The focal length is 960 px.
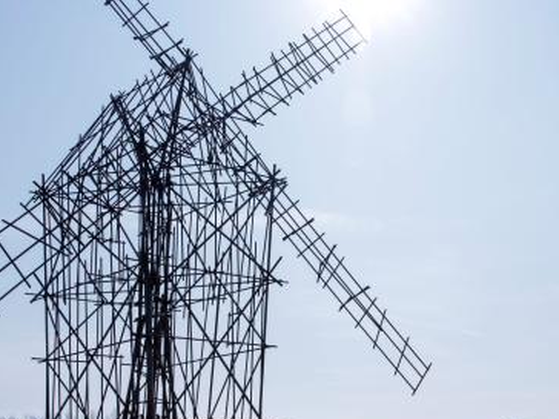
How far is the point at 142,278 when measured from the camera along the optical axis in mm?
17185

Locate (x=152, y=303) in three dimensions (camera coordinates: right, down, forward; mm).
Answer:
(-2231, 1658, 17115)

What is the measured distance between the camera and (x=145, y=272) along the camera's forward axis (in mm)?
17197

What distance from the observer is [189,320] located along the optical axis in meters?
17.3

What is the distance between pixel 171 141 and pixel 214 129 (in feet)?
3.60

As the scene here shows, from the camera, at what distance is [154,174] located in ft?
57.1

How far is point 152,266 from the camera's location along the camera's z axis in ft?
56.4

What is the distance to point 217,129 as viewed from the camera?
727 inches

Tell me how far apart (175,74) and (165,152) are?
1790mm

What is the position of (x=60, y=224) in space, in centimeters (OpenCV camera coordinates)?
(-398, 28, 1774)

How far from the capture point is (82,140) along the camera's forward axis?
1829 centimetres

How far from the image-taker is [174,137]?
58.0 feet

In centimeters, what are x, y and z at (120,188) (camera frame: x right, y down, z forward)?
(-290, -40, 1773)

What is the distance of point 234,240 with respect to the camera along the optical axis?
17939 mm
